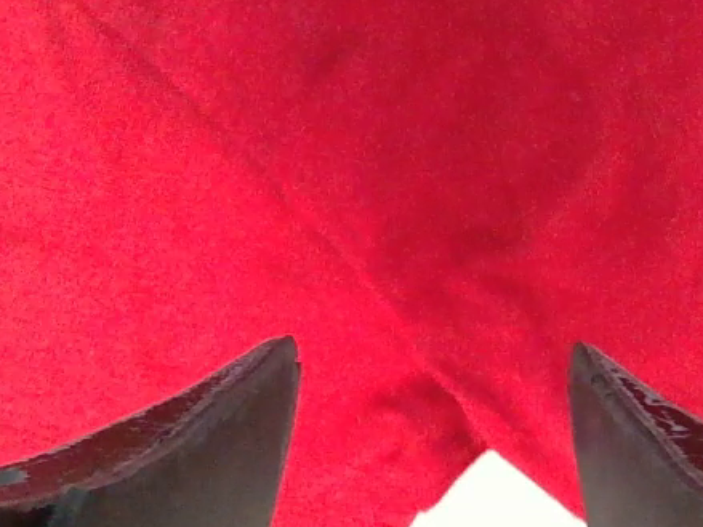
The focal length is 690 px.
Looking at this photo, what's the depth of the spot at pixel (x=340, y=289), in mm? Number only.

196

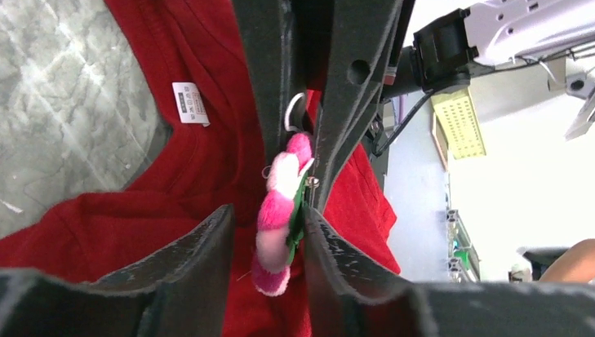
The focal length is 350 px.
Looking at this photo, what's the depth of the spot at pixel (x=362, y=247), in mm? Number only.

377

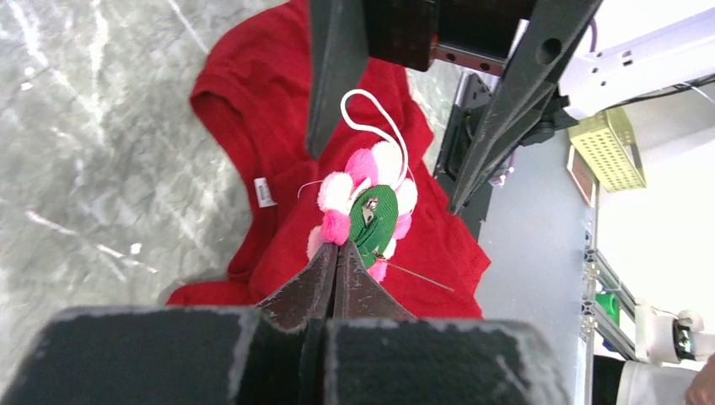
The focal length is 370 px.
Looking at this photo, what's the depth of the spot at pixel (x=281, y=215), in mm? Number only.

307

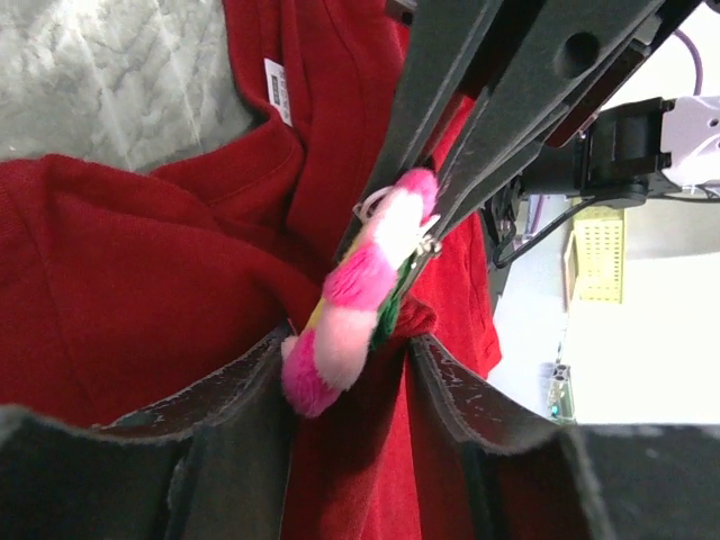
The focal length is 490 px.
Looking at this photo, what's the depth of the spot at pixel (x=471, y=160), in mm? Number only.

116

